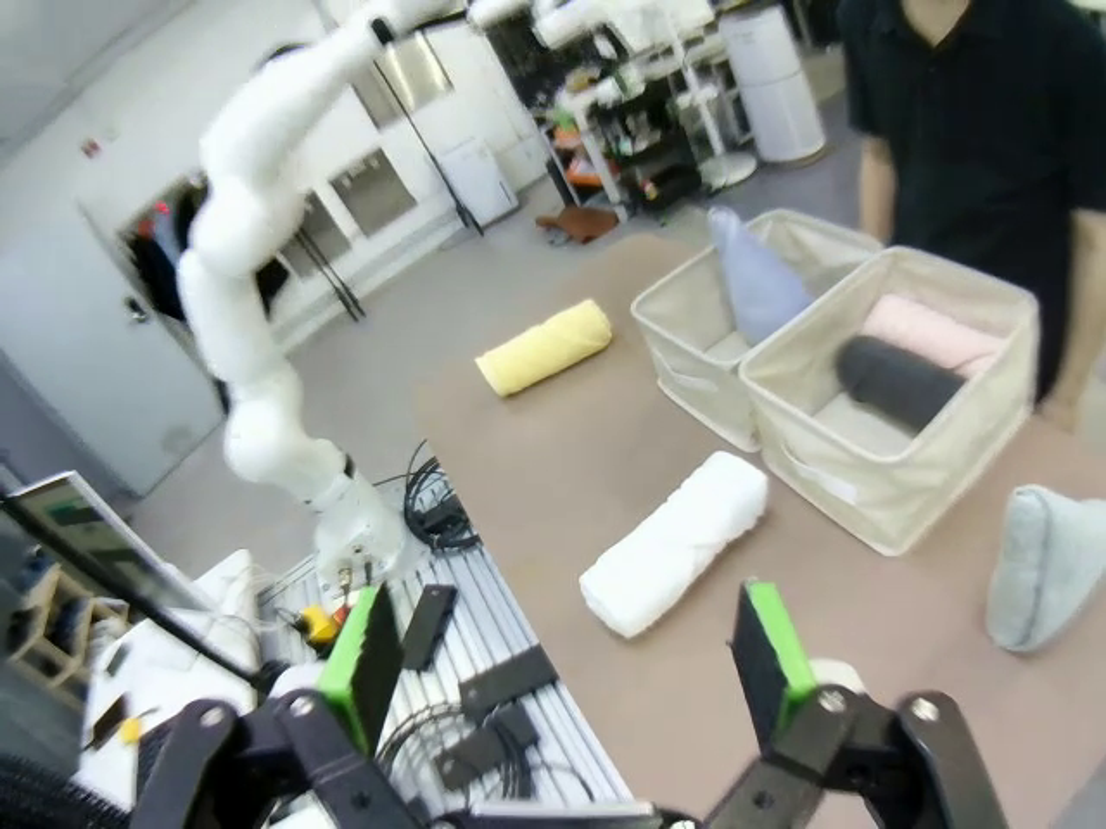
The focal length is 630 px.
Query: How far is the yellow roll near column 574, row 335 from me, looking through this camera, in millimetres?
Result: I'd estimate 971 mm.
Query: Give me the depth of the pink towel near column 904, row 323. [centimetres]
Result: 65.9 cm or so.
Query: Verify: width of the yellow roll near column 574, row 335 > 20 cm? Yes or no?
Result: No.
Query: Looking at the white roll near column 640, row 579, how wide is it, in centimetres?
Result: The white roll near column 640, row 579: about 7.8 cm.
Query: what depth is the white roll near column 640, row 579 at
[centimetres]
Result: Somewhere near 59.5 cm.
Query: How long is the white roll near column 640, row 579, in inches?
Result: Maybe 8.6 in.
